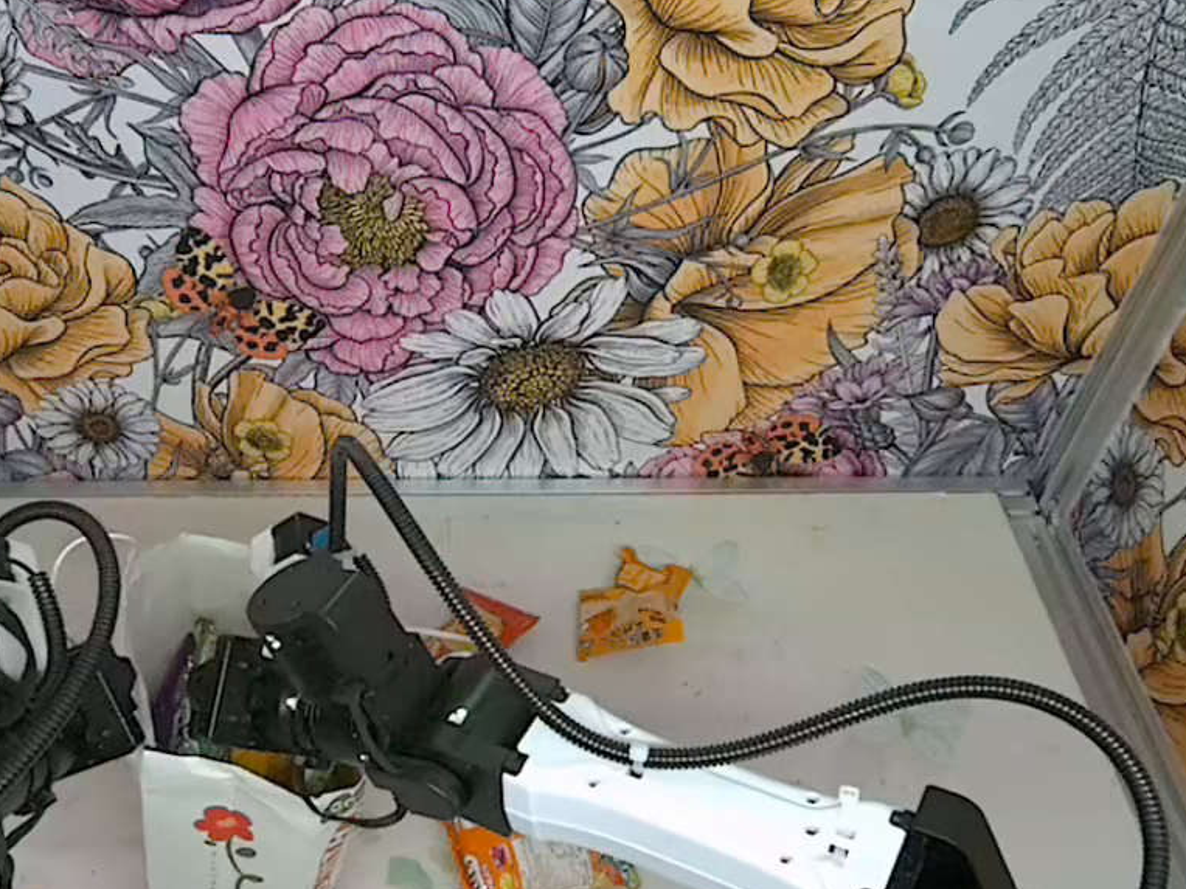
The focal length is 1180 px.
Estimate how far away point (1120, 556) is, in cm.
118.4
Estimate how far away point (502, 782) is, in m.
0.571
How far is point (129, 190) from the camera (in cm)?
100.7
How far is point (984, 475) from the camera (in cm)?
128.7
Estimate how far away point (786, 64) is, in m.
0.935
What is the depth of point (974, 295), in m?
1.104
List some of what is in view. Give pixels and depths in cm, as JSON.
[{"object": "small red snack packet", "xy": [503, 626], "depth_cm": 108.2}, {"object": "orange white snack bag", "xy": [497, 869], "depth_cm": 91.7}, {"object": "small orange snack packet", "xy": [643, 612], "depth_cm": 109.4}, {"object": "green rainbow candy bag", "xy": [235, 716], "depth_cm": 69.5}, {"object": "white paper gift bag", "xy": [225, 866], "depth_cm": 78.9}]
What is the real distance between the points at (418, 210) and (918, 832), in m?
0.715
